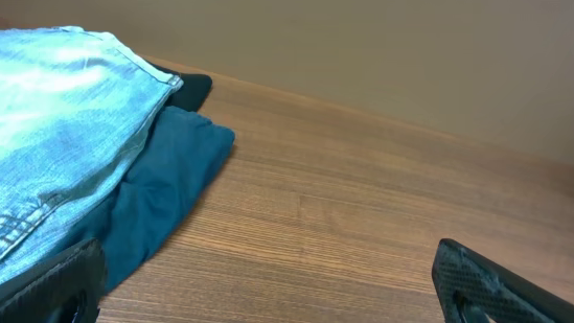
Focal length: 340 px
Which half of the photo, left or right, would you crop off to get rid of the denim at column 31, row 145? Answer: left
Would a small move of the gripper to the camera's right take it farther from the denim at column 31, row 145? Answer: yes
